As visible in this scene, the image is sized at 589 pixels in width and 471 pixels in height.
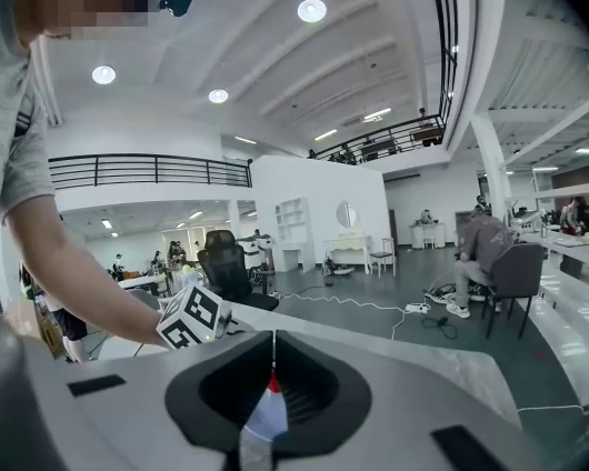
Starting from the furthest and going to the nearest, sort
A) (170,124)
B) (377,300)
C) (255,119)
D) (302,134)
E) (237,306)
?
(302,134) > (255,119) > (170,124) > (377,300) > (237,306)

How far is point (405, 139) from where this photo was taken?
447.1cm

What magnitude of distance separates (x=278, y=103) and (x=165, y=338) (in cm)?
757.7

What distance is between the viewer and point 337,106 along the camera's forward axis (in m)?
6.113

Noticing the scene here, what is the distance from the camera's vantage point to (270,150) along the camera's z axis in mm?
7471

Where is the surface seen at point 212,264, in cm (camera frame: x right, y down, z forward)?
(-80.9, 28.8, 152.5)

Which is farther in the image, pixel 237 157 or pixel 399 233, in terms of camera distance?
pixel 237 157

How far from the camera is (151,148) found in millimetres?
3299

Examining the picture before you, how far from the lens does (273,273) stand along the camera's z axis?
1.612m

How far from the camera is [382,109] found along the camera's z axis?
19.453 feet

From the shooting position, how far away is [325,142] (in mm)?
8169

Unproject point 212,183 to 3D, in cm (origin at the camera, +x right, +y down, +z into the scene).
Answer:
(-240.7, -158.4, 457.7)

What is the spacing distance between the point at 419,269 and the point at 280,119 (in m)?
7.554

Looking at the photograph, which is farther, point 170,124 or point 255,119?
point 255,119

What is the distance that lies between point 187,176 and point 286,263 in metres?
3.776

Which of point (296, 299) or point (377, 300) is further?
point (296, 299)

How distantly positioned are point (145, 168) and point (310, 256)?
4.915 meters

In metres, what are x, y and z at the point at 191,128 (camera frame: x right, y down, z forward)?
(-3.085, -3.411, 4.189)

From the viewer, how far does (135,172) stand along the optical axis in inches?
118.04

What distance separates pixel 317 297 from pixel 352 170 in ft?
9.451

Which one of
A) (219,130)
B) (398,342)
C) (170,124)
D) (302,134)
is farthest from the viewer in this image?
(302,134)

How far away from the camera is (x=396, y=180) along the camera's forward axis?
201.39 inches

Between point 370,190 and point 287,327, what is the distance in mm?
3681
